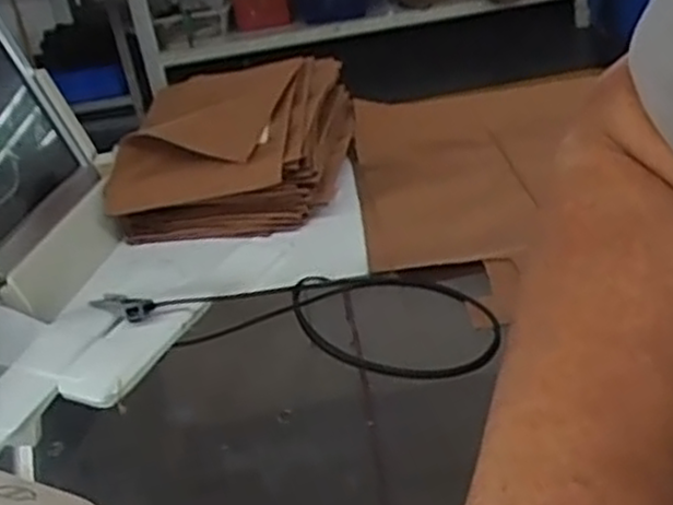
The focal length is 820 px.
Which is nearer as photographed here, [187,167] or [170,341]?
[170,341]

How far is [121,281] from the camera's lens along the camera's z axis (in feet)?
1.926

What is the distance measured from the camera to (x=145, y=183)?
618 mm

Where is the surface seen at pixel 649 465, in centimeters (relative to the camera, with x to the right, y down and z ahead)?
(10.3, 7.0, 27.4)

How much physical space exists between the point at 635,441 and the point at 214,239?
0.415 meters

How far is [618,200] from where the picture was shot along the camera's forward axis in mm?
327

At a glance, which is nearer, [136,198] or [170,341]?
[170,341]

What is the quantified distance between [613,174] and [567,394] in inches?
3.83

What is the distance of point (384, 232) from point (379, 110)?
17.3 centimetres

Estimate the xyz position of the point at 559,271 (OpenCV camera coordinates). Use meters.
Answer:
(0.088, 0.008, 0.328)

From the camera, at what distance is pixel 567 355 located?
0.300m

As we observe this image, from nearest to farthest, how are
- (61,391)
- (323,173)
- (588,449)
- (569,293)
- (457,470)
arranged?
(588,449), (569,293), (61,391), (457,470), (323,173)

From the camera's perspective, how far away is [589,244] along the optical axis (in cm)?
32.5

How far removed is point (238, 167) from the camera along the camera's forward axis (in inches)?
24.15

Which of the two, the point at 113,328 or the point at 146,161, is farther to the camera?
the point at 146,161

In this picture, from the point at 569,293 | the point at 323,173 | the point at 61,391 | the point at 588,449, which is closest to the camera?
the point at 588,449

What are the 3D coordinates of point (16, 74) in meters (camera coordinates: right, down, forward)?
(-0.234, -0.130, 0.591)

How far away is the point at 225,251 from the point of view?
61.9 centimetres

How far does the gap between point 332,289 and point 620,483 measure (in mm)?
275

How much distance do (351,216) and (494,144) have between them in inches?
5.90

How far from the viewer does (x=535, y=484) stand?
27.3cm

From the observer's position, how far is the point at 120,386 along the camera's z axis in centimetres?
45.3

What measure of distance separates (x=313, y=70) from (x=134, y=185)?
0.193 meters
